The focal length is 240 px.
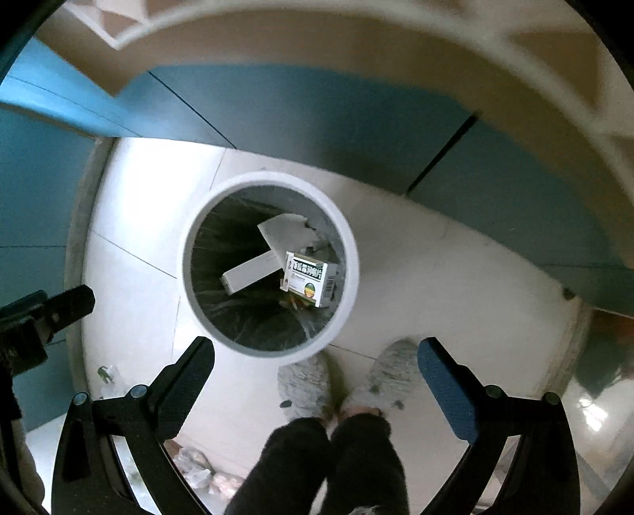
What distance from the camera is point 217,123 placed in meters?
0.327

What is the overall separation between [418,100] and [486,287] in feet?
1.623

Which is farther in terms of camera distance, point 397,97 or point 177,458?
point 177,458

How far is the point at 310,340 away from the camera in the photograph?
1.034 feet

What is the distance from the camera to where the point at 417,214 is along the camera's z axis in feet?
1.632

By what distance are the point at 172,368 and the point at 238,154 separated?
62.9 centimetres

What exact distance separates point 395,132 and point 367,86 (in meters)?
0.076

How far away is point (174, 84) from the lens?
195mm

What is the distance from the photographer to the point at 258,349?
334 mm

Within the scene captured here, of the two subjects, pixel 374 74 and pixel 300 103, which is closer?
pixel 374 74

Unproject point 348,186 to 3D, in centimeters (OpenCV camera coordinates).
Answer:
(7.5, -18.5, 51.8)

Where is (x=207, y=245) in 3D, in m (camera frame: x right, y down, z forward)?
(-0.167, -0.038, 0.353)

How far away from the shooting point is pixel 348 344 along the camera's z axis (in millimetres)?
533

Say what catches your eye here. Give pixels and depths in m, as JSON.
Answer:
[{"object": "bin", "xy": [349, 254], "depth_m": 0.283}]

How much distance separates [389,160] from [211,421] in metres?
0.869

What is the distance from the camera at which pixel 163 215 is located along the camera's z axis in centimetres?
62.0

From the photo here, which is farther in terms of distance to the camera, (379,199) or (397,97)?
(379,199)

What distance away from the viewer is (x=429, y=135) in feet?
0.628
